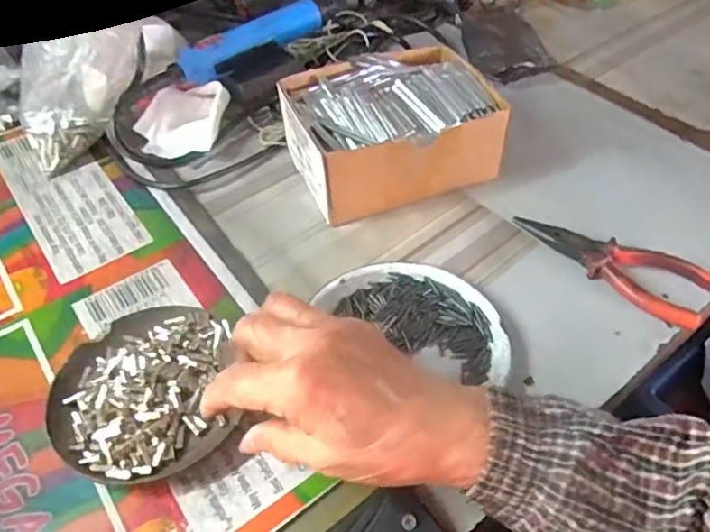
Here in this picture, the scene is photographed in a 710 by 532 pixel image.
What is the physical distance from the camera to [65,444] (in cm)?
32.3

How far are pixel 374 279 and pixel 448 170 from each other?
0.118 m

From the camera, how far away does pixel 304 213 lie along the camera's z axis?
1.551ft

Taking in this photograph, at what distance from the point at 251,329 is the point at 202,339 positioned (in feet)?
0.295

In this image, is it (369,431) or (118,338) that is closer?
(369,431)

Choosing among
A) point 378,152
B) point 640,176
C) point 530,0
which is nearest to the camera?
point 378,152

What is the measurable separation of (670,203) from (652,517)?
303 mm

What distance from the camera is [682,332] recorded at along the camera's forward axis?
37.4 cm

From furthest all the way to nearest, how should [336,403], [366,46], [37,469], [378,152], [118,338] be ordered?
[366,46], [378,152], [118,338], [37,469], [336,403]

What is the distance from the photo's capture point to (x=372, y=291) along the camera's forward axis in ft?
1.321

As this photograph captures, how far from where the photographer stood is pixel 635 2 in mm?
734

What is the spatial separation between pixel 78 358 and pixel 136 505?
102mm

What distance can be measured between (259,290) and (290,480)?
0.472 feet

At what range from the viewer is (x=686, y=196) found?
1.534 ft

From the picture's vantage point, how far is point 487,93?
46.5 cm

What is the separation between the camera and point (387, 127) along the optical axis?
45.5 centimetres

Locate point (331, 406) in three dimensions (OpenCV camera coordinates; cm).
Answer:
(-1.0, 6.2, 25.1)

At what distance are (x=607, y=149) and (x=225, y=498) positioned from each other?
0.430 m

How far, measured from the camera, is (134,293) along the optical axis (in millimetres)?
412

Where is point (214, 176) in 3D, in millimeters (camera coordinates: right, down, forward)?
(-123, -79, 507)

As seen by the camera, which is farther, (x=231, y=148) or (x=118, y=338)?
(x=231, y=148)

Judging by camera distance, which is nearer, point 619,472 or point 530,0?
point 619,472

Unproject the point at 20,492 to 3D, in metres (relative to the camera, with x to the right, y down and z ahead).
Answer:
(-0.182, 0.124, 0.320)
